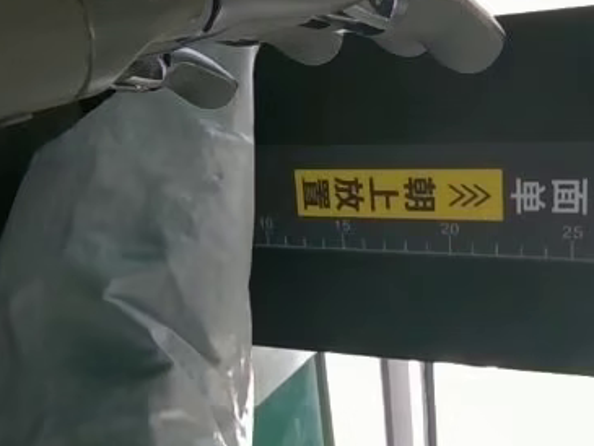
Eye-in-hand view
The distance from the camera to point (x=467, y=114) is 23.4 cm.
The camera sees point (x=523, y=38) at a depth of 22.0 cm.
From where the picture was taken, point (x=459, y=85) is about 23.3 cm away.
